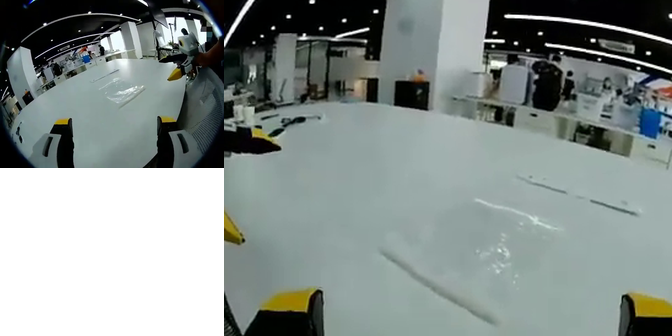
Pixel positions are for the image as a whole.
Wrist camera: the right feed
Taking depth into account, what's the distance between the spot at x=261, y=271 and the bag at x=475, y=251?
0.27m

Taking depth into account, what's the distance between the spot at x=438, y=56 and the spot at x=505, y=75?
0.73m

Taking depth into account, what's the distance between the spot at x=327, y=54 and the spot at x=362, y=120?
5.68m

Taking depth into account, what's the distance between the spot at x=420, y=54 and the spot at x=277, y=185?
2.54m

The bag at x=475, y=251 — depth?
0.32m

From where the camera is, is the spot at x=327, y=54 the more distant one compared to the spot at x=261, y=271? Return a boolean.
true

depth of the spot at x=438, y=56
2.52m

